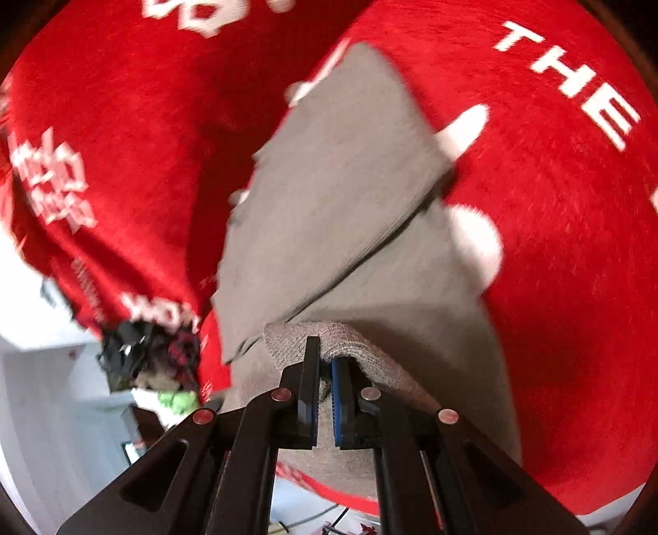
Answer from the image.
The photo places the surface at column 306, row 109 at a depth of 217 mm.
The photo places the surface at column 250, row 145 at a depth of 289 mm.
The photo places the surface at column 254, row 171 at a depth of 332 mm.
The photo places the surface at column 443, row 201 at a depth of 130 mm.
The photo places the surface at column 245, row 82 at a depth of 205 mm.
